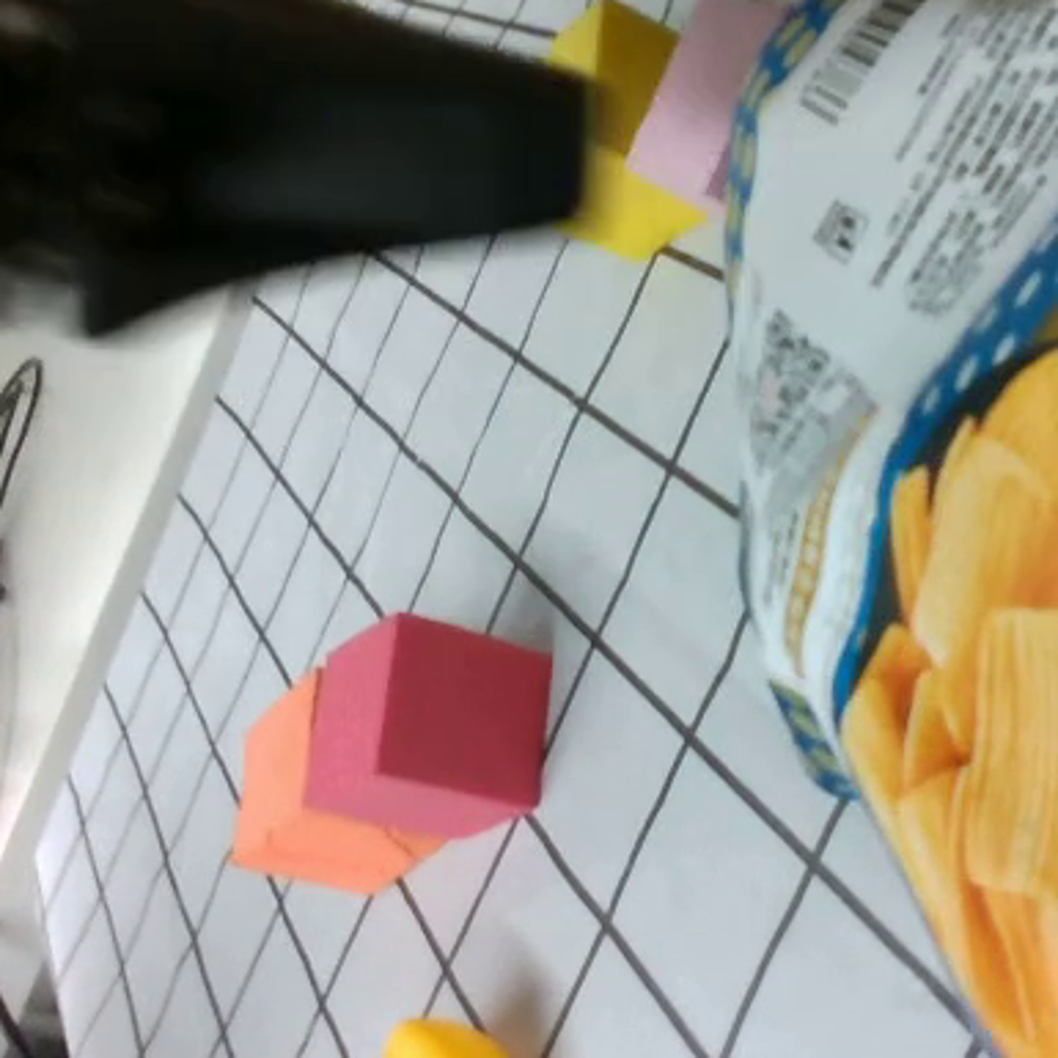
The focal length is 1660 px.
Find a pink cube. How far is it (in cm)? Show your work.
Location: (432, 710)
Endpoints: (416, 830), (447, 627)
Size in pixels = √((447 − 416)² + (830 − 627)²) = 205 px
Physical size ≈ 4.5 cm
Distance from the camera = focal length × physical size / size in pixels = 1660 × 4.5 / 205 = 36.4 cm
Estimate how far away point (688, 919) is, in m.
0.289
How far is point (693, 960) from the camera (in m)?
0.285
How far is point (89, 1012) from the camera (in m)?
0.524
